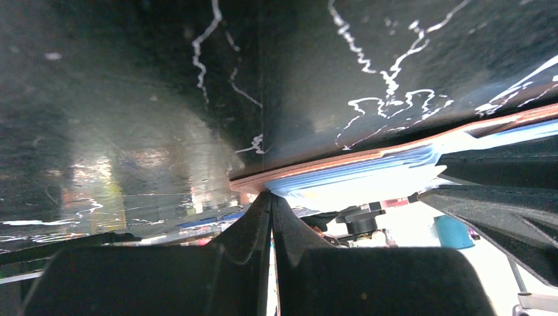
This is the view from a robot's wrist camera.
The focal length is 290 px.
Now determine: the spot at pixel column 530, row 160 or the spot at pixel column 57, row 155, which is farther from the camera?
The spot at pixel column 530, row 160 is further away.
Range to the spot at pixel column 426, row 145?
It's roughly 9.6 cm from the lens.
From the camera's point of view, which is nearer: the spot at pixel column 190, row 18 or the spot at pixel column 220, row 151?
The spot at pixel column 190, row 18 is nearer the lens.
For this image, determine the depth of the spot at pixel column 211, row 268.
Roughly 3.2 cm from the viewpoint.
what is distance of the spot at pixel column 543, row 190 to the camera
About 11.1 cm.
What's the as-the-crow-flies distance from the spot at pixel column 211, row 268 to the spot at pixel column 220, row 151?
Around 4.2 cm, point to point.
